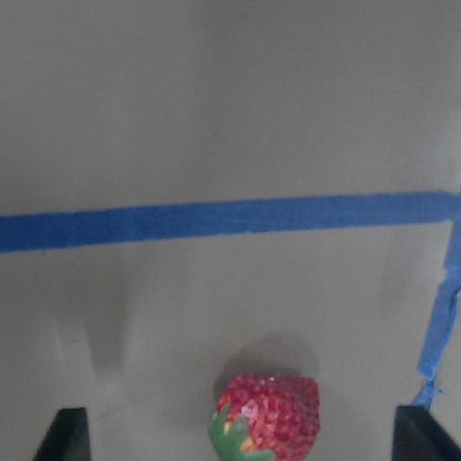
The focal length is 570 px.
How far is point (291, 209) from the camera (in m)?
0.157
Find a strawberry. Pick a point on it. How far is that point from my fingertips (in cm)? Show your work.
Where the fingertips would meet: pixel (239, 428), depth: about 15.9 cm
Strawberry: pixel (264, 426), depth: about 16.0 cm
Ahead = object depth - fingertip depth = 16.0 - 15.9 = 0.1 cm
Right of the fingertips: about 0.7 cm
Down from the fingertips: about 0.0 cm
Straight-line distance = sqrt(ahead^2 + right^2 + down^2) = sqrt(0.1^2 + 0.7^2 + 0.0^2) = 0.7 cm
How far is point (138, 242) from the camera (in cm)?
15.2
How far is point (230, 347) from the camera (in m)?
0.174
